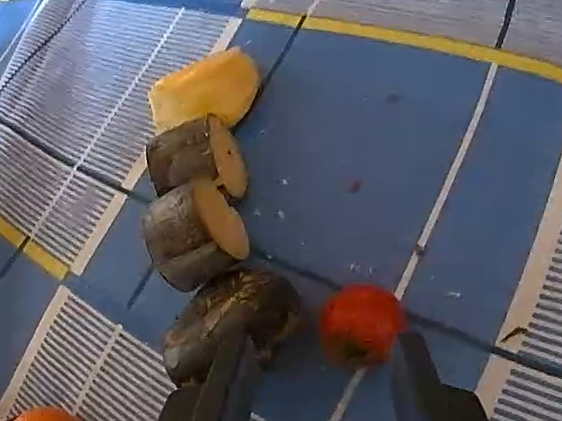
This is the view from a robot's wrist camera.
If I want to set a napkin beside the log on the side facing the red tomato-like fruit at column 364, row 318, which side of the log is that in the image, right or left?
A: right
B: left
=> A
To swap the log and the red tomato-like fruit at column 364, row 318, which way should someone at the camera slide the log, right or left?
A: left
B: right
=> B
